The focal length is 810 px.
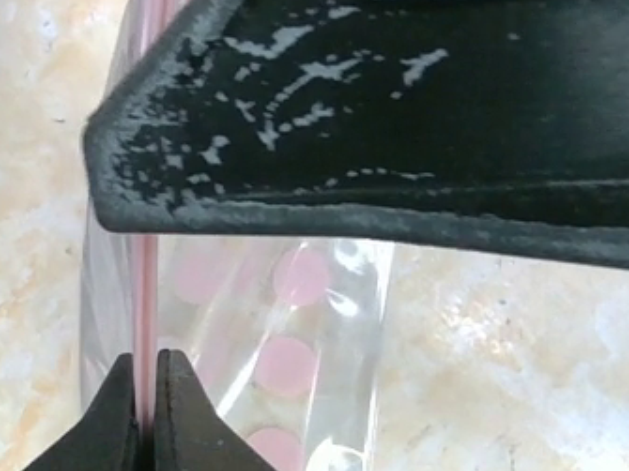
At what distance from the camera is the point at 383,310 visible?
0.37m

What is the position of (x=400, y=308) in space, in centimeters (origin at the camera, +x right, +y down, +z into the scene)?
(3.6, 3.3, 37.5)

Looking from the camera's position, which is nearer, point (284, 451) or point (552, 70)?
point (552, 70)

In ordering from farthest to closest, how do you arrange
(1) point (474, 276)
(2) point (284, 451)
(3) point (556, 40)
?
(1) point (474, 276), (2) point (284, 451), (3) point (556, 40)

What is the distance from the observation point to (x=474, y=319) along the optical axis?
0.38 meters

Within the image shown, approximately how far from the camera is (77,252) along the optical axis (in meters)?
0.37

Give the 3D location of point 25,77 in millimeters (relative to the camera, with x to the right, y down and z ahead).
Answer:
(-148, -81, 400)

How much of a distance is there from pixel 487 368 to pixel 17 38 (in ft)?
0.92

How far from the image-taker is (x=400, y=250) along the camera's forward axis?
0.38m

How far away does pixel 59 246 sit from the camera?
1.229 feet

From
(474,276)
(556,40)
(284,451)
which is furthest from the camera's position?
(474,276)

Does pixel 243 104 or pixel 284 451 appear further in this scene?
pixel 284 451

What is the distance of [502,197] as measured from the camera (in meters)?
0.08

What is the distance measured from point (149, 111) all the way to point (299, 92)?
0.051ft

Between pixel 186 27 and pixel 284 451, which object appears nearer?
pixel 186 27

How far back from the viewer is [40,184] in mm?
383

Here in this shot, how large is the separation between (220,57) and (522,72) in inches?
1.09

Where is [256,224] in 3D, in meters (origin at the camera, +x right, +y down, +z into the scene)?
(-0.006, -0.001, 0.086)

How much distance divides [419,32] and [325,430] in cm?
29.7

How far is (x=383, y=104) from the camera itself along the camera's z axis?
8.0 cm

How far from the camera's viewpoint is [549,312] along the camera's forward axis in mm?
378
